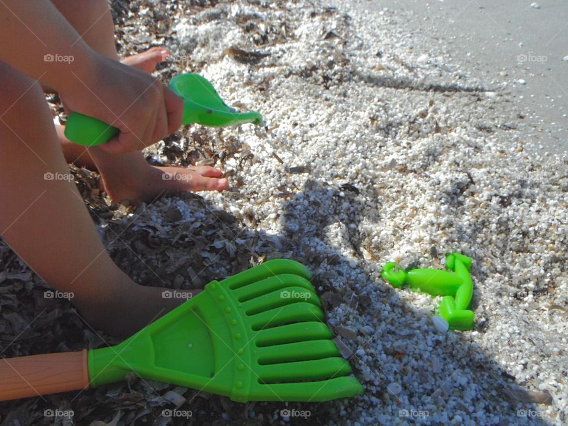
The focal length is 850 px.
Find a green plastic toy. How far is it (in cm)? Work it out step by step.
Location: (193, 112)
Edge pixels: (65, 130), (260, 114)
Span in pixels = sqrt((260 - 65)^2 + (130 - 114)^2) = 196 px
Real span ≈ 21.0 cm
Distance = focal length * real span / span in pixels = 850 * 21.0 / 196 = 91.1 cm
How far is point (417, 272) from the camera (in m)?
1.000
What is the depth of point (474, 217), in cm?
108.1
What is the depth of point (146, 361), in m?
0.864
